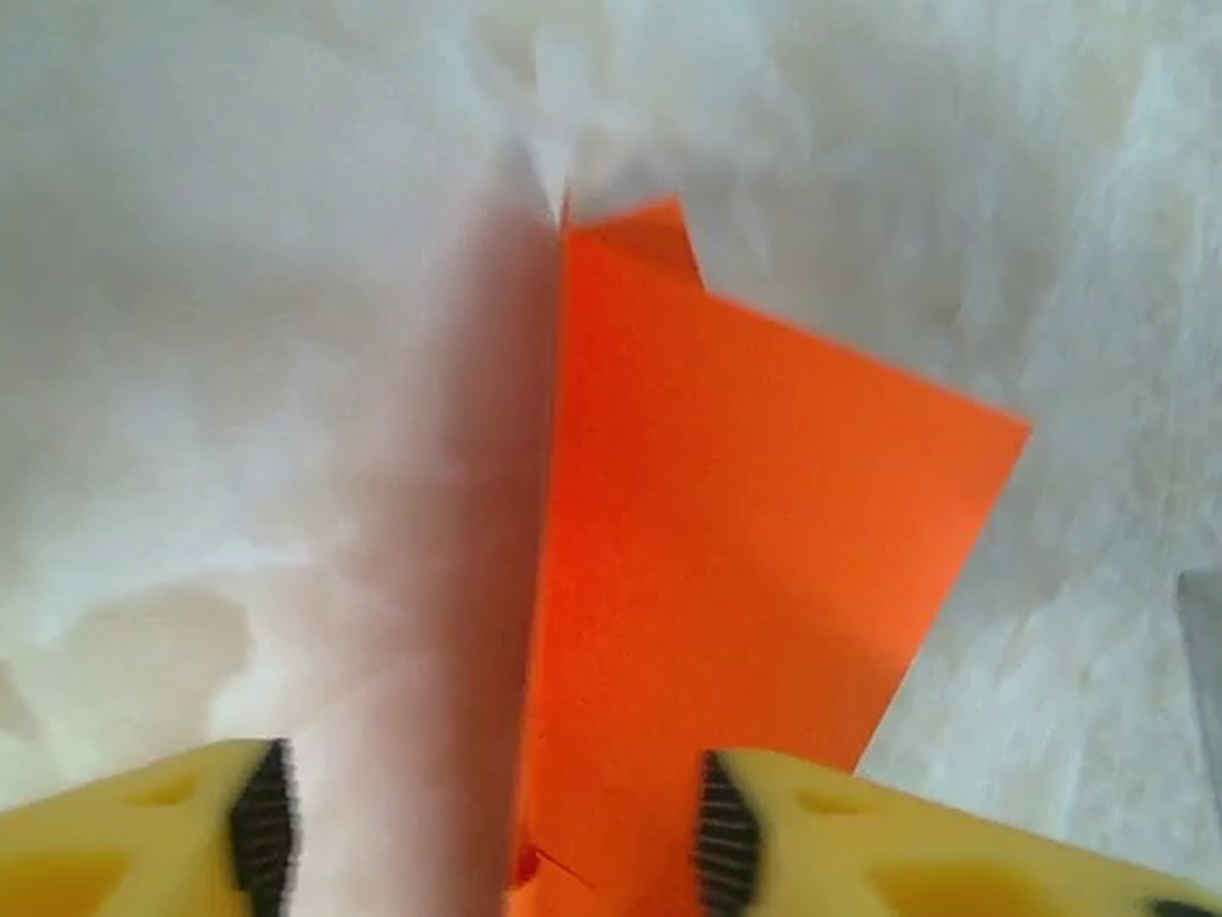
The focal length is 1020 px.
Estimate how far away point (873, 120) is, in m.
0.228
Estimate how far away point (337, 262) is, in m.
0.141
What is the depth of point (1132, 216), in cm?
33.8
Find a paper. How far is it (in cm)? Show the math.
Pixel: (772, 503)
Opposite edges: (538, 614), (917, 647)
Size in pixels = √((917 − 538)² + (647 − 614)²) = 380 px
Actual size ≈ 5.7 cm
Depth = focal length × actual size ÷ size in pixels = 1020 × 5.7 ÷ 380 = 15.3 cm
